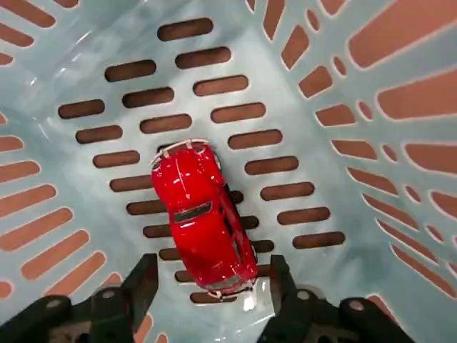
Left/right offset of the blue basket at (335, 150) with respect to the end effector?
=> 74mm right
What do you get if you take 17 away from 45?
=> 28
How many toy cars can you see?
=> There is one toy car.
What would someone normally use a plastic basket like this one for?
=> It is normally used for holding, storing or carrying small items.
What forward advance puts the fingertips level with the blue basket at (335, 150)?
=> 27mm
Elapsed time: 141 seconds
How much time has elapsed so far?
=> 141 seconds have elapsed.
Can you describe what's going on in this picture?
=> A red toy car sits inside a pale blue-green plastic basket with slots cut through it. An orange-brown surface shows through the openings, and two black gripper fingers reach in from the bottom edge.
